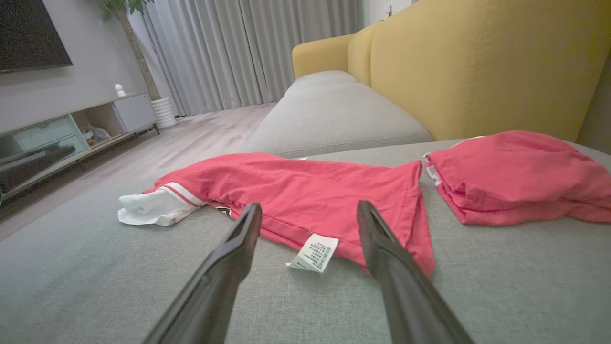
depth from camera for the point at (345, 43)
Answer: About 2.47 m.
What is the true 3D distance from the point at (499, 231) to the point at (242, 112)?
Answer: About 3.41 m.
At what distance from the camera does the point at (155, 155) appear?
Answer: About 2.06 m.
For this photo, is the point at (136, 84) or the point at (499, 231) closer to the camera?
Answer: The point at (499, 231).
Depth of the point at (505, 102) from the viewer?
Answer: About 0.49 m.
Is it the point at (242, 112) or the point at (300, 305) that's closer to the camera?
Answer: The point at (300, 305).
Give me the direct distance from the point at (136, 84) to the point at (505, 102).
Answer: About 3.73 m.
